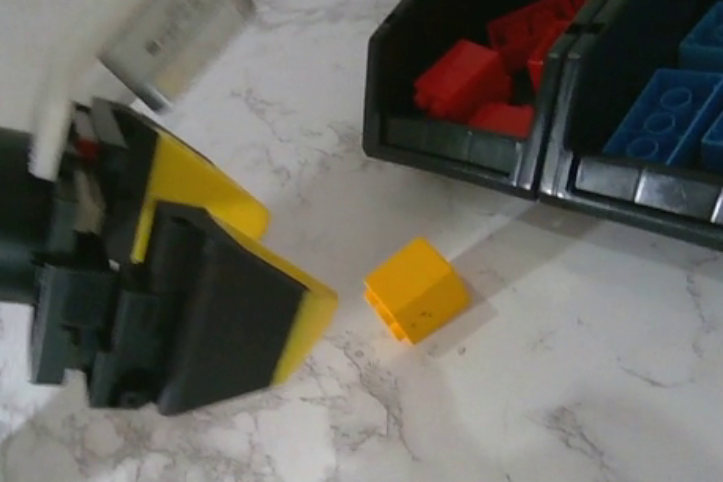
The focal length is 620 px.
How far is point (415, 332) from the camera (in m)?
0.322
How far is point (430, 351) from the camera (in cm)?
32.3
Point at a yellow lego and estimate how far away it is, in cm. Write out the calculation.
Position in the image: (415, 291)
Endpoints: (383, 318), (450, 266)
Size in the image = sqrt((450 - 383)^2 + (318 - 266)^2) = 85 px
Real size: about 4.2 cm
Distance from the camera = focal length * real size / size in the image = 620 * 4.2 / 85 = 30.6 cm
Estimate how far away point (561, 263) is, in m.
0.311
